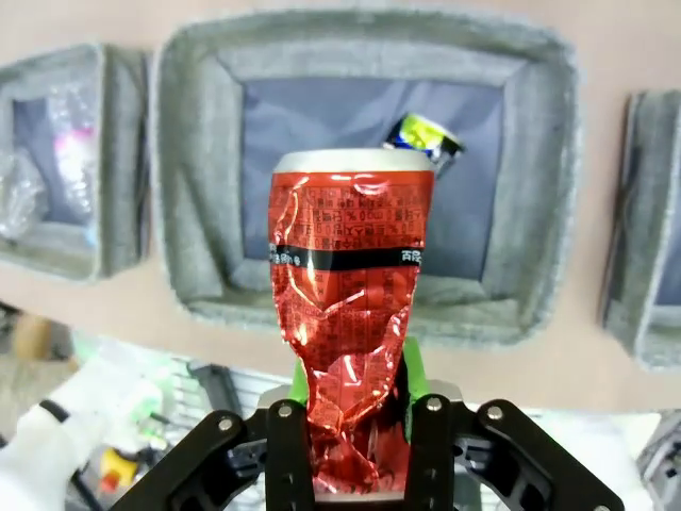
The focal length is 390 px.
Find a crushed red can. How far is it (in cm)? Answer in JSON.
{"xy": [348, 208], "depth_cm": 9.7}
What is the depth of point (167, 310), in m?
0.385
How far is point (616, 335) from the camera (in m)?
0.268
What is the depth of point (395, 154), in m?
0.097
